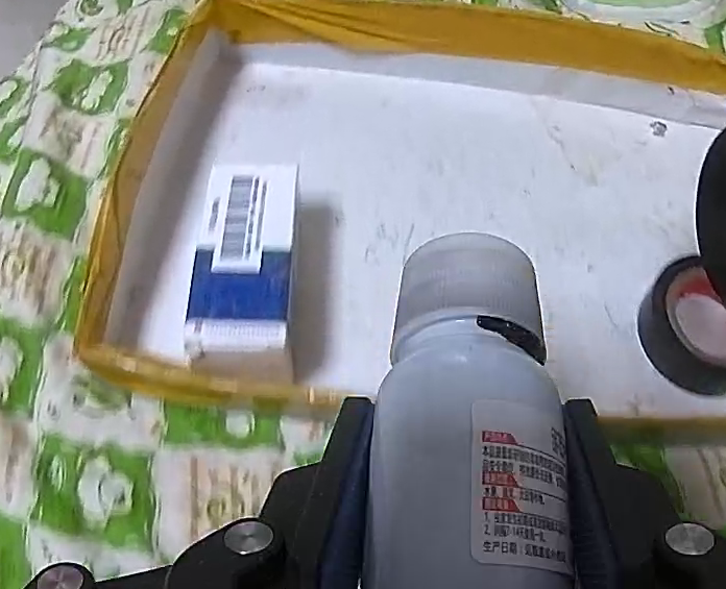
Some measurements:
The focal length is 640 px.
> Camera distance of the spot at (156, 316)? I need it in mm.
243
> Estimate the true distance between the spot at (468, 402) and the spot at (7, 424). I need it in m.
0.181
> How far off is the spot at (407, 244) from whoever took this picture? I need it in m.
0.267
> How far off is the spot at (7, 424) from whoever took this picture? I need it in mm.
202
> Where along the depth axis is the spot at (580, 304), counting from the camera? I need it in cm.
25.4
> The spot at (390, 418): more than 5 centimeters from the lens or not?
Yes.
